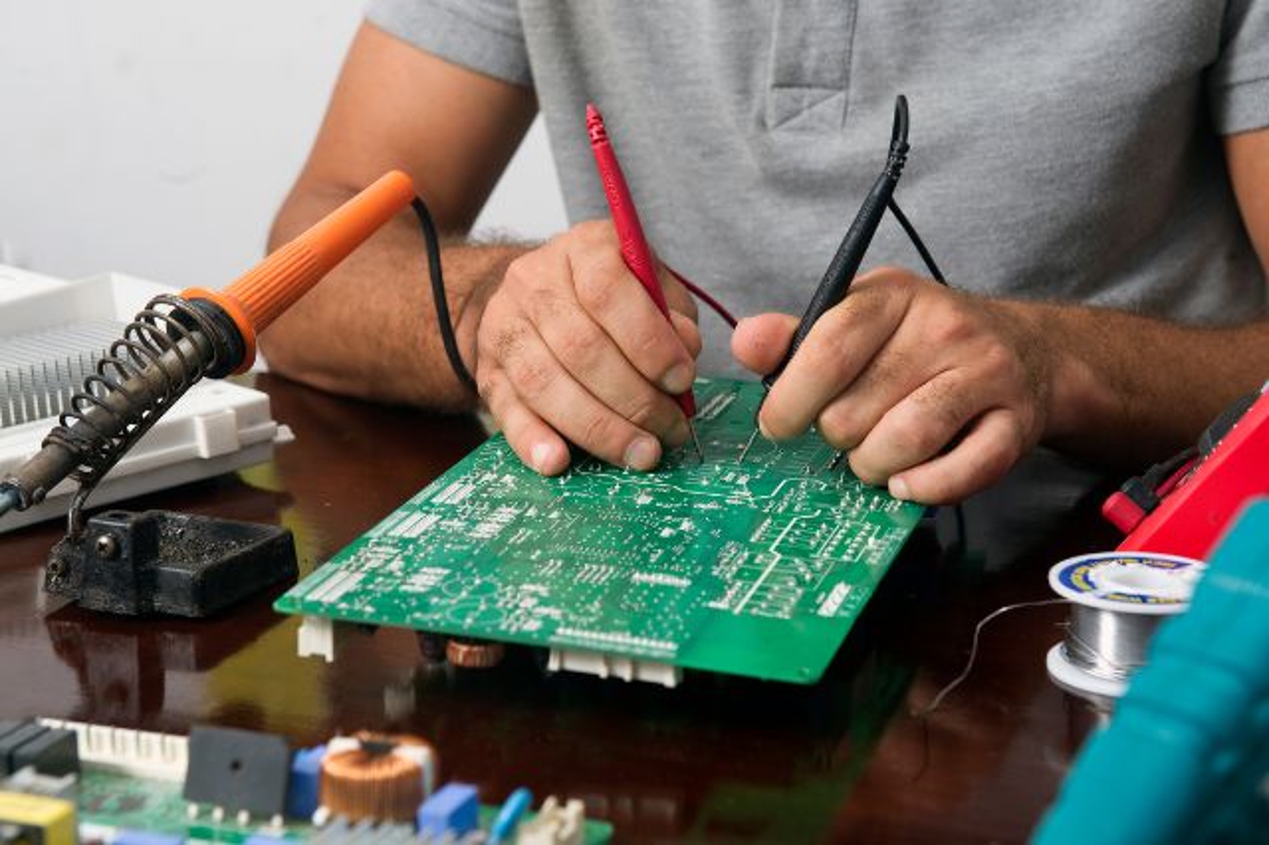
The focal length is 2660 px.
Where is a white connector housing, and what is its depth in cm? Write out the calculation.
Pixel: (129, 750)
Edges: (40, 723), (187, 764)
Size in pixels = √((187 − 40)² + (764 − 723)²) = 153 px
True size ≈ 4.5 cm
Depth = focal length × true size ÷ size in pixels = 2660 × 4.5 ÷ 153 = 78.2 cm
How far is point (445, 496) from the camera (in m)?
0.97
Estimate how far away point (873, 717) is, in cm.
84.6
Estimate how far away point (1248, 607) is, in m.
0.65
